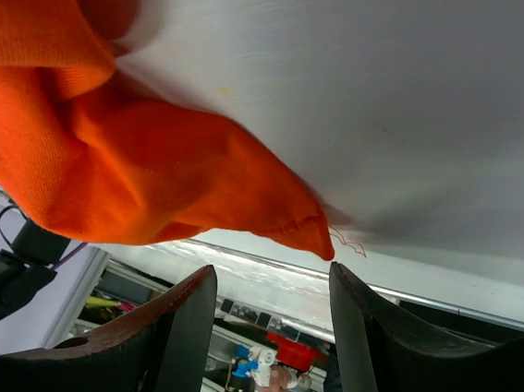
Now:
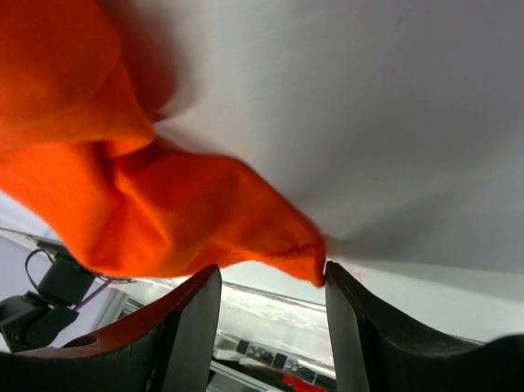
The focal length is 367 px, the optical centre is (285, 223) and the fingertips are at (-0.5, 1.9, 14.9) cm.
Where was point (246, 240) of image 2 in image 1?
[236, 208]
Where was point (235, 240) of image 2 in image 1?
[223, 207]
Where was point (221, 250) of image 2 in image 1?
[206, 217]
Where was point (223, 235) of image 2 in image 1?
[209, 201]
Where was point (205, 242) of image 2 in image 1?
[187, 207]
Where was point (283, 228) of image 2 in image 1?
[281, 197]
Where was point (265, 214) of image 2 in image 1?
[261, 181]
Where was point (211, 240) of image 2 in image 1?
[194, 205]
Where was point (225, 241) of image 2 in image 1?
[212, 208]
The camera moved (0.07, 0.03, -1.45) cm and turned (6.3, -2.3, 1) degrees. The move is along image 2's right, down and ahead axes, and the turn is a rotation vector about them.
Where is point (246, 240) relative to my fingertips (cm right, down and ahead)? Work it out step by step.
Match in image 1: (236, 208)
Lens distortion: small
Without the rotation = (236, 208) rotated by (-6.3, 2.3, -1) degrees = (251, 249)
Shift in y = 249 − 240 = 9 px, too small to triangulate
Depth ≈ 13.9 cm
Right of the camera = (x − centre x) × depth / focal length = (246 − 285) × 13.9 / 367 = -1.5 cm
Down from the camera = (y − centre y) × depth / focal length = (240 − 223) × 13.9 / 367 = 0.6 cm
From the fingertips = (right, down, depth) − fingertips = (-1.5, 0.6, 13.9) − (-0.5, 1.9, 14.9) = (-1.0, -1.3, -1.0) cm
Between the fingers? maybe
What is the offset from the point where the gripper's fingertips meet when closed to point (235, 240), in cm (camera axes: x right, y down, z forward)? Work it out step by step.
Match in image 1: (223, 207)
Lens distortion: small
Without the rotation = (223, 207) rotated by (-6.3, 2.3, -1) degrees = (238, 248)
Shift in y = 248 − 240 = 8 px, too small to triangulate
Depth ≈ 13.8 cm
Right of the camera = (x − centre x) × depth / focal length = (235 − 285) × 13.8 / 367 = -1.9 cm
Down from the camera = (y − centre y) × depth / focal length = (240 − 223) × 13.8 / 367 = 0.6 cm
From the fingertips = (right, down, depth) − fingertips = (-1.9, 0.6, 13.8) − (-0.5, 1.9, 14.9) = (-1.4, -1.3, -1.1) cm
Between the fingers? maybe
